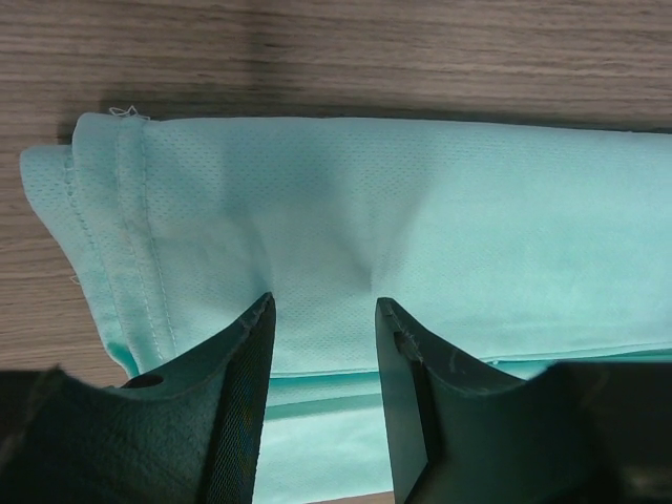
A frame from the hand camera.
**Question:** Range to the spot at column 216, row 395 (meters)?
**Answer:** Close to 0.069 m.

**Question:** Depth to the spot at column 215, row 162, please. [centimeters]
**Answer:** It's roughly 11.2 cm from the lens.

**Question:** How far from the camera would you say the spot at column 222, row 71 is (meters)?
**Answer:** Somewhere near 0.109 m.

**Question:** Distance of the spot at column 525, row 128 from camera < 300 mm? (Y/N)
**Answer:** Y.

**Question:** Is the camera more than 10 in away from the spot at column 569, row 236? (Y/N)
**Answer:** N.

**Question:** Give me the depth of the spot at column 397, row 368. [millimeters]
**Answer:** I'd say 101 mm.

